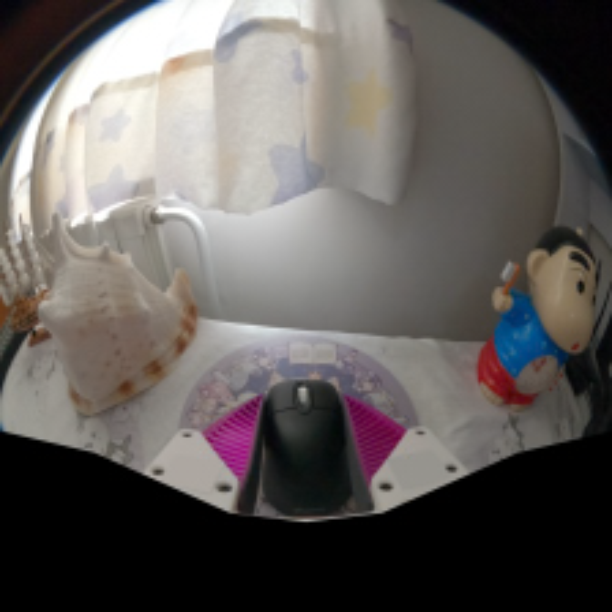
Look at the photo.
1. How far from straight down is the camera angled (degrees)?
51
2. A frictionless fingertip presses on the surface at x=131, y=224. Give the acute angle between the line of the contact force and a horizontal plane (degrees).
1
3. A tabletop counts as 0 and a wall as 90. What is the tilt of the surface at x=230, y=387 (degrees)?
1
